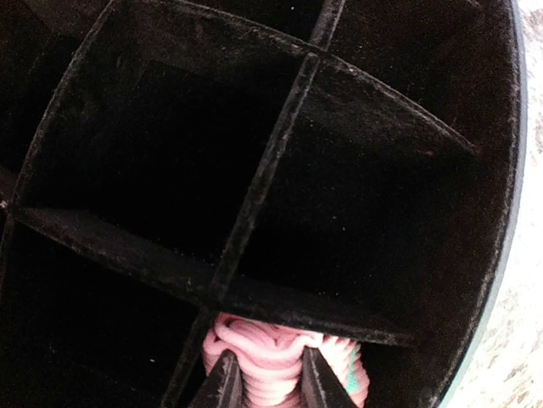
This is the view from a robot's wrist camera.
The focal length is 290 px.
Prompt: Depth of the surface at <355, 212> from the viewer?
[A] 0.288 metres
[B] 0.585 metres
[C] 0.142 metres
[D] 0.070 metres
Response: C

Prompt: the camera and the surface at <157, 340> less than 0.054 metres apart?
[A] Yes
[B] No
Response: B

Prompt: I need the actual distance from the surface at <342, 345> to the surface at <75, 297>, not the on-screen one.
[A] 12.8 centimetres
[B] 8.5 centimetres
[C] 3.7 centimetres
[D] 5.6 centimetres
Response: A

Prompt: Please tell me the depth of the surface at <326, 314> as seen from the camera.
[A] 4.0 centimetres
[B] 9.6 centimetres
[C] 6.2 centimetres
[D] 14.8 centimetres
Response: B

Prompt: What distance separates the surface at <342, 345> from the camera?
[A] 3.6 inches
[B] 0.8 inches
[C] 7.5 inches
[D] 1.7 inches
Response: A

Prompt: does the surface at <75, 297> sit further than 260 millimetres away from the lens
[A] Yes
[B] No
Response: B

